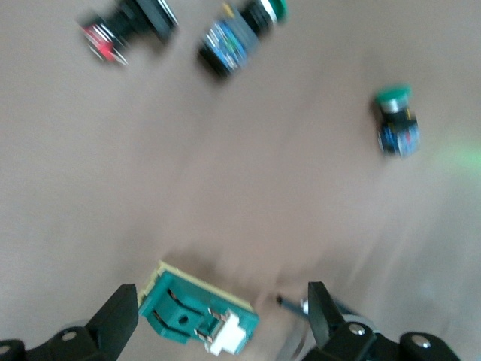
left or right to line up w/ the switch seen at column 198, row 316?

Left

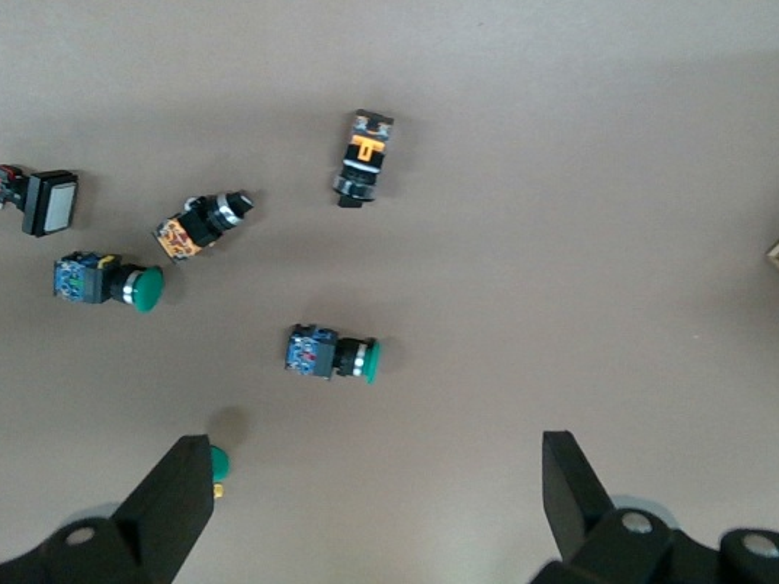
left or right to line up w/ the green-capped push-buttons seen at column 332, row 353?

Left

